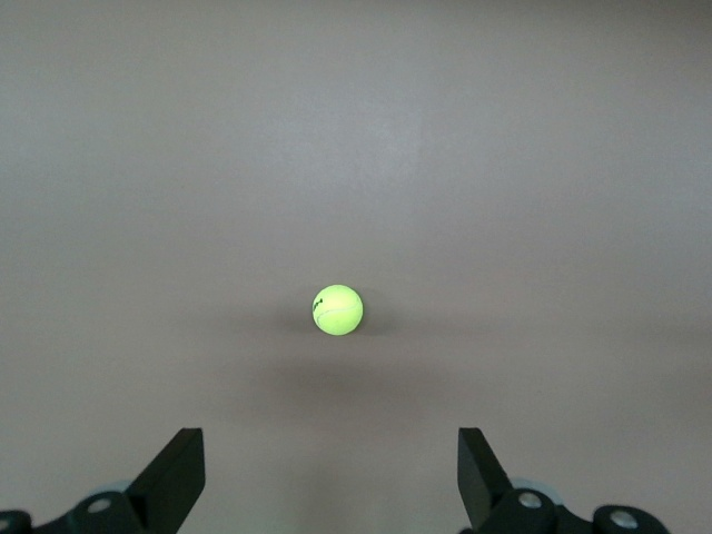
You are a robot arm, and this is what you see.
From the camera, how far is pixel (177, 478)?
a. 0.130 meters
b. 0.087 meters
a. 0.130 meters
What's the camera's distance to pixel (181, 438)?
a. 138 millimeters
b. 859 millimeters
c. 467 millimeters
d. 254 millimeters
a. 138 millimeters
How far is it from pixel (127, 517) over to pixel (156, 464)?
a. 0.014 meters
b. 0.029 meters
b. 0.029 meters
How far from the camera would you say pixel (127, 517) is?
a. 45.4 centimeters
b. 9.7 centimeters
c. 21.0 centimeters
b. 9.7 centimeters
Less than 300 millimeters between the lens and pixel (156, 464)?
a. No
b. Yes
b. Yes
